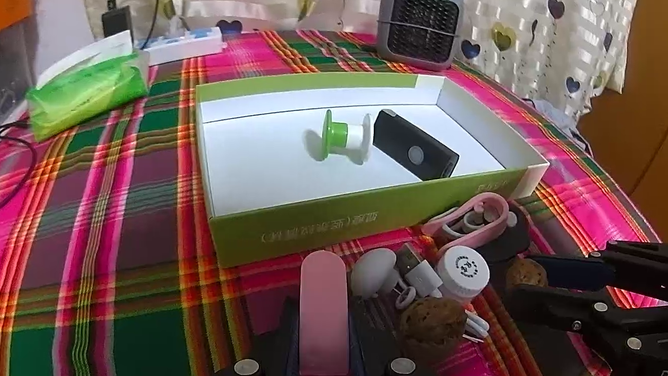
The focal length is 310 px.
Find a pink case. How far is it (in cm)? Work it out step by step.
Pixel: (323, 274)
Opposite edges: (300, 313), (347, 313)
Apparent span = 347 - 300 = 47 px
Real span ≈ 1.7 cm
Distance from the camera = focal length · real span / apparent span = 310 · 1.7 / 47 = 11.2 cm
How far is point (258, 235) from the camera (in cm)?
13.9
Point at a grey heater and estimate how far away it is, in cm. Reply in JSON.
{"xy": [419, 13], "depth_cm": 34.2}
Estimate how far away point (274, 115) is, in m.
0.25
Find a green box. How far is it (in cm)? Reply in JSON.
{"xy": [259, 219], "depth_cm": 13.1}
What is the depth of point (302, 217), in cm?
14.0
